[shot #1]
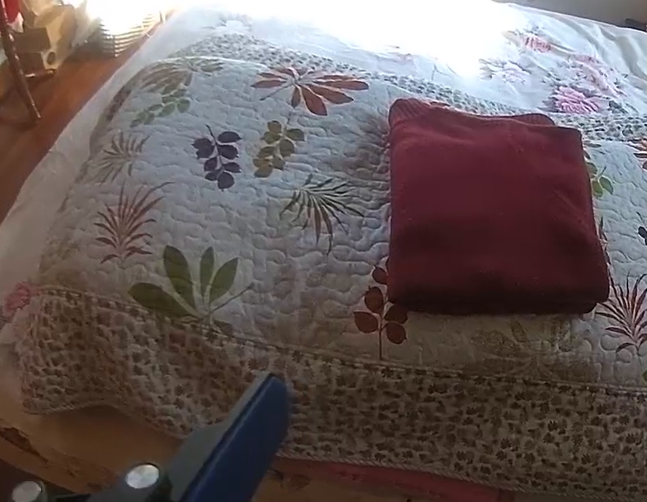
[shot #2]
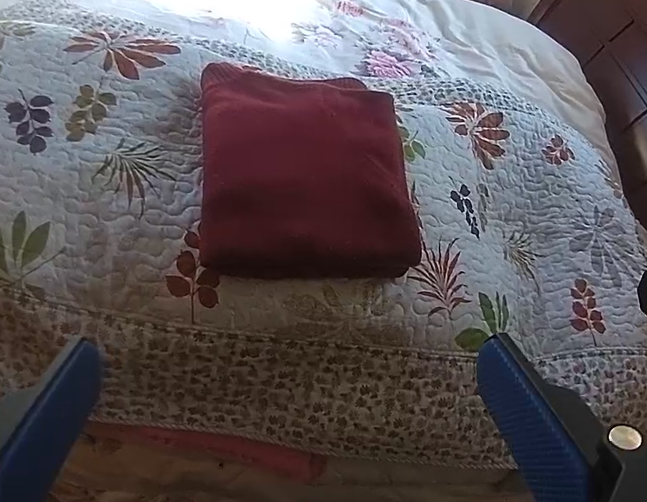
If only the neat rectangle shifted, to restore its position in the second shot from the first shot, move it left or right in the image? left
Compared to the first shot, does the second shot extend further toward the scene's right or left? right
